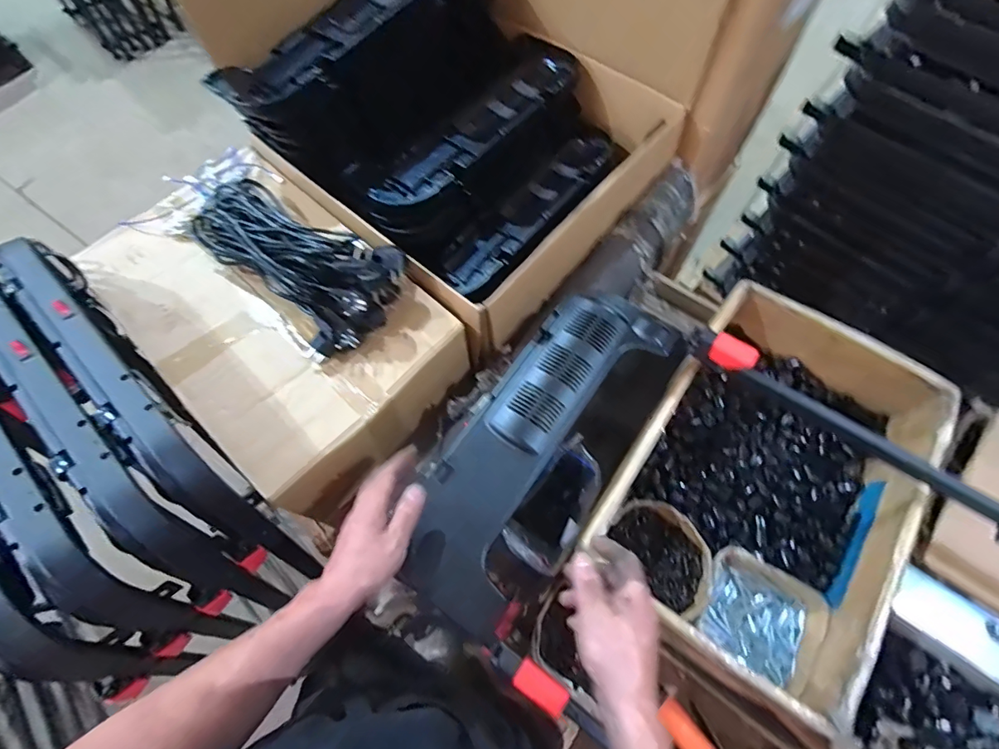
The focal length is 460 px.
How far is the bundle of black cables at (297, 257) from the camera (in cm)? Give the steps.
Edge pixels: (224, 183), (382, 325)
True size ≈ 30.9 cm
Size in the image = sqrt((382 - 224)^2 + (325 - 183)^2) = 212 px
Distance from the camera = focal length * true size / size in the image = 460 * 30.9 / 212 = 67.0 cm
